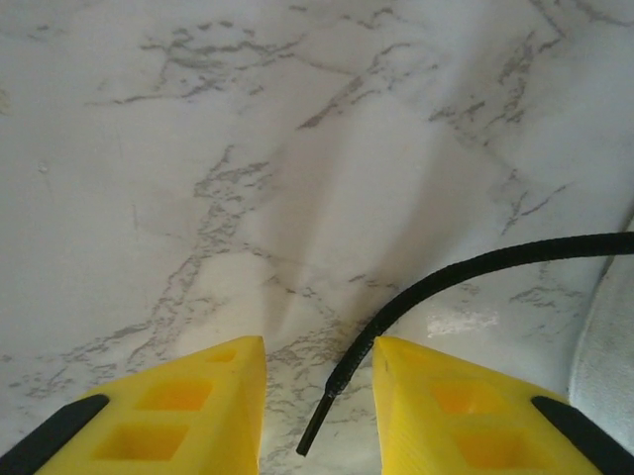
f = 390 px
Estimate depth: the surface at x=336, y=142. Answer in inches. Around 3.4in
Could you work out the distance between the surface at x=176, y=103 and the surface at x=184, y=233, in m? Around 0.028m
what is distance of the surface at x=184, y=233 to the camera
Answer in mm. Around 88mm
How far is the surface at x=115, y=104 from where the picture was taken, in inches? Around 3.2in
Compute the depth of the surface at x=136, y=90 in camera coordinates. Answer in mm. Around 81mm
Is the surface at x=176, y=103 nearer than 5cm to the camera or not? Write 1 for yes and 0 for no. 0
